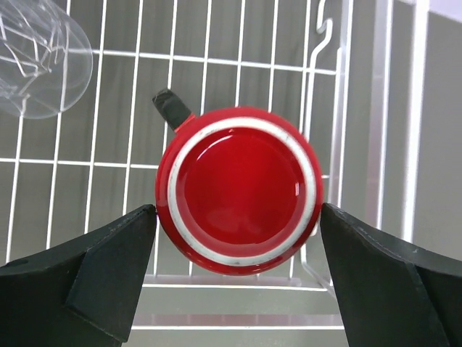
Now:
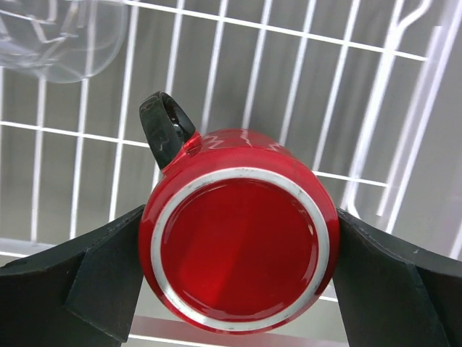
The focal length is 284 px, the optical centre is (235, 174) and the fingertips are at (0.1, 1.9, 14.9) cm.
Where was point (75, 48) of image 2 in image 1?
[51, 86]
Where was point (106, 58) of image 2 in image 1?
[78, 94]
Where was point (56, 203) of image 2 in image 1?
[30, 235]
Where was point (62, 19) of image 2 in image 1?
[40, 58]
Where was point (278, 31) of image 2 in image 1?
[217, 62]
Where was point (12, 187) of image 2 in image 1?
out of view
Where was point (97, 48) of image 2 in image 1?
[70, 87]
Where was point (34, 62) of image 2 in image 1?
[14, 93]
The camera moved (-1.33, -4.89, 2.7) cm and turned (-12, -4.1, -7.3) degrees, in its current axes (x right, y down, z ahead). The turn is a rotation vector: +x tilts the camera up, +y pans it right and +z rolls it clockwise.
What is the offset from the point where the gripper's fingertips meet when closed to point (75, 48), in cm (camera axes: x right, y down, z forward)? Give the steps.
Match in image 1: (51, 86)
Lens distortion: small
With the camera's turn undone = (51, 86) rotated by (12, 4.1, 7.3) degrees = (79, -3)
Parallax in y = -3 - 48 = -51 px
Pixels from centre = -3 - 174 = -177 px
Depth = (focal length * move down - pixels from centre * move ahead) / parallax = (284 * (-4.89) - (-177) * 2.7) / (-51) = (-1388.76 - (-477.9)) / (-51) = -910.86 / (-51) = 17.9 cm
Right of the camera ~ -10.2 cm
Down from the camera ~ -8.1 cm
From the fingertips = (right, down, depth) - fingertips = (-10.2, -8.1, 17.9) - (0.1, 1.9, 14.9) = (-10.3, -10.0, 3.0) cm
If I closed now, would that point be between the fingertips? no
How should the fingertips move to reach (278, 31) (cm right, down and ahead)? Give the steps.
Match in image 1: (217, 62)
Lens distortion: small
With the camera's turn undone = (217, 62) rotated by (12, 4.1, 7.3) degrees = (257, -14)
Parallax in y = -14 - 31 = -45 px
Pixels from centre = -14 - 174 = -188 px
Depth = (focal length * move down - pixels from centre * move ahead) / parallax = (284 * (-4.89) - (-188) * 2.7) / (-45) = (-1388.76 - (-507.6)) / (-45) = -881.16 / (-45) = 19.6 cm
Right of the camera = (x - centre x) * depth / focal length = (278 - 235) * 19.6 / 284 = 3.0 cm
Down from the camera = (y - centre y) * depth / focal length = (31 - 174) * 19.6 / 284 = -9.9 cm
From the fingertips = (right, down, depth) - fingertips = (3.0, -9.9, 19.6) - (0.1, 1.9, 14.9) = (2.9, -11.8, 4.7) cm
If I closed now, would that point be between the fingertips? no
